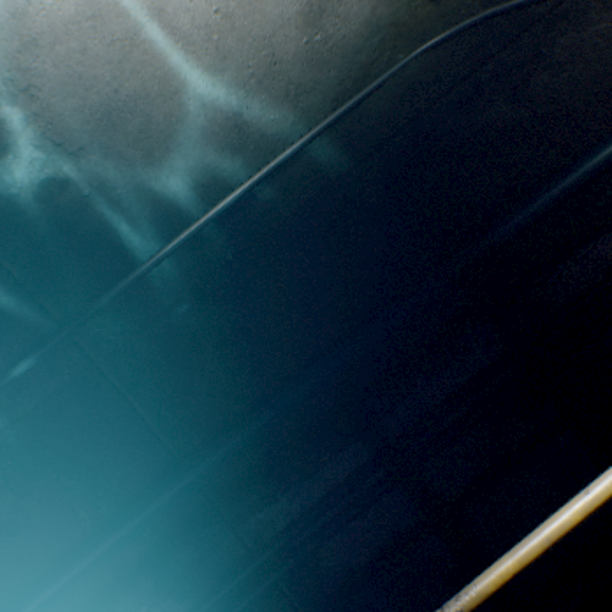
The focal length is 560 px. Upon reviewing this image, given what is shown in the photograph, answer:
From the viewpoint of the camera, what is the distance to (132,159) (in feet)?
7.21

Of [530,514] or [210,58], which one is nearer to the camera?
[210,58]

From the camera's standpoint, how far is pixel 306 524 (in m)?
2.42

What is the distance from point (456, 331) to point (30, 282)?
1830 millimetres

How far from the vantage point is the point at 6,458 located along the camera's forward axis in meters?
2.17

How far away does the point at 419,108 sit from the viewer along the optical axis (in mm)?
2482

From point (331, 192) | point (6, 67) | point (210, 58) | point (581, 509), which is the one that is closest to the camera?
point (581, 509)

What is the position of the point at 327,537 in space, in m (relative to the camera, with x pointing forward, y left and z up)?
(2.41, -0.09, -1.02)

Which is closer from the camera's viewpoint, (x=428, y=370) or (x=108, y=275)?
(x=108, y=275)

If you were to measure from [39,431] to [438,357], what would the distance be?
5.74 ft

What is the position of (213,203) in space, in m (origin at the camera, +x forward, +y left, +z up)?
(2.35, 0.39, 0.42)

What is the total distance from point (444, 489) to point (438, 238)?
1146 millimetres

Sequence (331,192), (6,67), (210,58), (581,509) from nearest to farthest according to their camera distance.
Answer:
(581,509), (6,67), (210,58), (331,192)

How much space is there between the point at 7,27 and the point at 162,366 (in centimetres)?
134

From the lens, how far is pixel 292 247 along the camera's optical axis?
2.47 metres

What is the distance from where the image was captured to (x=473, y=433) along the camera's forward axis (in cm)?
259

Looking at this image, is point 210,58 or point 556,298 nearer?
point 210,58

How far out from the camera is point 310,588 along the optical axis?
248cm

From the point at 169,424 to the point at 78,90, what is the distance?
53.7 inches

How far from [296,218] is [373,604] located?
177 centimetres

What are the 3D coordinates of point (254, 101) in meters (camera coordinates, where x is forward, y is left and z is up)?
(2.30, 0.21, 0.81)

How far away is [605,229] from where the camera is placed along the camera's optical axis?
2.58 meters

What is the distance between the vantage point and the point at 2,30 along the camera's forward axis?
185cm
